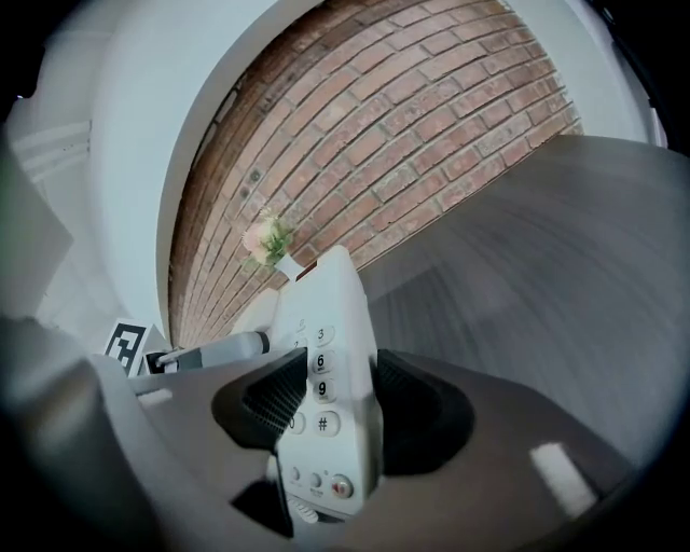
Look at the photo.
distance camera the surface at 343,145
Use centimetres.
Close to 33.9 centimetres.
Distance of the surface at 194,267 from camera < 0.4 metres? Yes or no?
no
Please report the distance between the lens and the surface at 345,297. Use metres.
0.116 metres from the camera.
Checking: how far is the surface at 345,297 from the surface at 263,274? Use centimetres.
About 57.5 centimetres.
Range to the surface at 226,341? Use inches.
4.3 inches from the camera.
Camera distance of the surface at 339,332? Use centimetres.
Close to 10.3 centimetres.
